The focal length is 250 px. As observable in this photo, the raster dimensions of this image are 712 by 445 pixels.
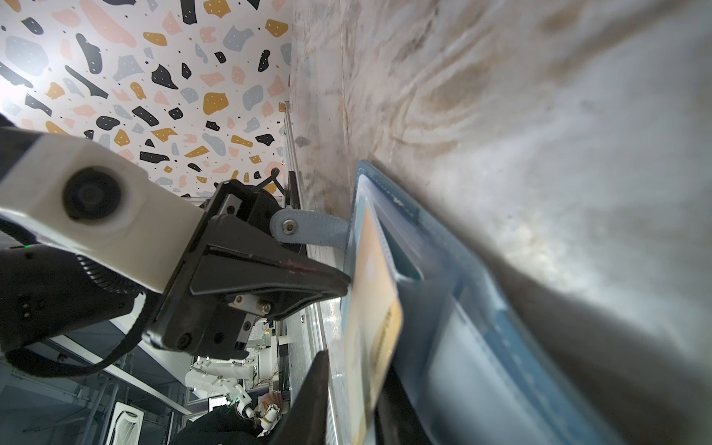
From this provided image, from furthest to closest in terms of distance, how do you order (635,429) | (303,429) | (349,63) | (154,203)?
(349,63), (154,203), (303,429), (635,429)

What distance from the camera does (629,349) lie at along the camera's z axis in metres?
0.038

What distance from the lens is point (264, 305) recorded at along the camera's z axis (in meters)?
0.158

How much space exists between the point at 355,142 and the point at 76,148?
0.121 metres

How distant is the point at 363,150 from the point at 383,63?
41mm

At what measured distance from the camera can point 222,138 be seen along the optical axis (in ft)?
1.987

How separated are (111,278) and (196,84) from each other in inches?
19.42

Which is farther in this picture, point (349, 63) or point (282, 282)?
point (349, 63)

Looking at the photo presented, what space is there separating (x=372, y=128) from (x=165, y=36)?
0.545 metres

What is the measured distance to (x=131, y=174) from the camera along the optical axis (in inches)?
4.38

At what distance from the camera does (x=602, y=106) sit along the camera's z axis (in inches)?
1.61

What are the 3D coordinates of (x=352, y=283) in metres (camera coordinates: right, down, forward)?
(0.001, 0.030, 0.126)

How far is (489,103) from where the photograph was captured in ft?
0.201

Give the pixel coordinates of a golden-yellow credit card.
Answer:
[370,308]

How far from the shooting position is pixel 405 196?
0.302 ft

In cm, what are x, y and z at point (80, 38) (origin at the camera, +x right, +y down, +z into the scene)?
(-46.6, -29.3, 43.0)

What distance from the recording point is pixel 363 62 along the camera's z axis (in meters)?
0.135

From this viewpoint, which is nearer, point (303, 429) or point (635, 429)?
point (635, 429)
